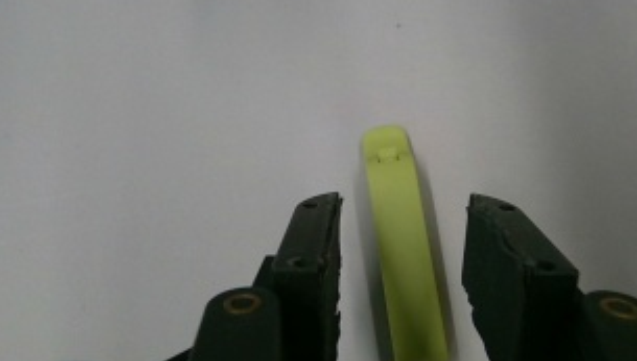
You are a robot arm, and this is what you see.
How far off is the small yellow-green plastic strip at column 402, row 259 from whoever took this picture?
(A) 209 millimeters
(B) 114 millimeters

(B) 114 millimeters

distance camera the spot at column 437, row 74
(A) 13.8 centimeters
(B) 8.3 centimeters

(A) 13.8 centimeters

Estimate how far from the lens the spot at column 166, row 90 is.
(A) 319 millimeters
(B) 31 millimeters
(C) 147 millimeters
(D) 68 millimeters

(C) 147 millimeters

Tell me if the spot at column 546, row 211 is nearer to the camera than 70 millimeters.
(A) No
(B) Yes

(A) No

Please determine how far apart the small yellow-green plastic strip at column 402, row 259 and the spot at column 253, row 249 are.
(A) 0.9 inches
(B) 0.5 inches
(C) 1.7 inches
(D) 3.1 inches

(C) 1.7 inches

